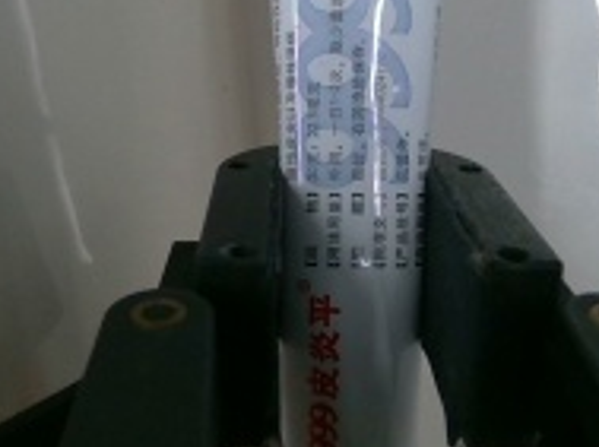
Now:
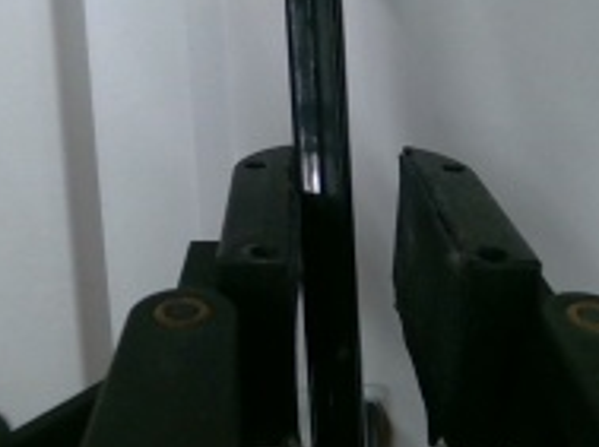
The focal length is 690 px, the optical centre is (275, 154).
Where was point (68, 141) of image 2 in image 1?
out of view
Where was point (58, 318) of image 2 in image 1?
out of view
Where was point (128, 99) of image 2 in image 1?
out of view
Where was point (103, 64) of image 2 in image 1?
out of view
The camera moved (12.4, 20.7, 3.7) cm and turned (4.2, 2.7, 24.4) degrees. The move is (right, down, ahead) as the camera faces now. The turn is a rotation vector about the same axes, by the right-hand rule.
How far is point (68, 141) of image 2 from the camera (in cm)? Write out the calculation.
In image 1: out of view, so can't triangulate
Depth by eye ≈ 15.8 cm
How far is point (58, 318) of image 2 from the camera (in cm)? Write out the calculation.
In image 1: out of view, so can't triangulate
Depth by eye ≈ 16.2 cm
